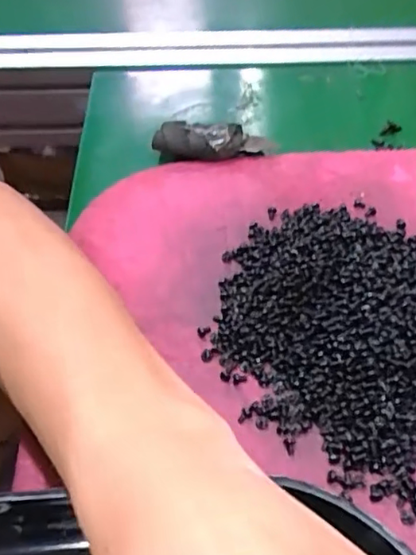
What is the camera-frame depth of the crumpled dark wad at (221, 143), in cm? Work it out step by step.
Edge pixels: (151, 143), (276, 147)
True size across the line of sight ≈ 7.4 cm
Apparent size = sqrt((276 - 151)^2 + (147 - 143)^2) = 125 px
Focal length ≈ 590 px
Distance = focal length * true size / apparent size = 590 * 7.4 / 125 = 34.9 cm
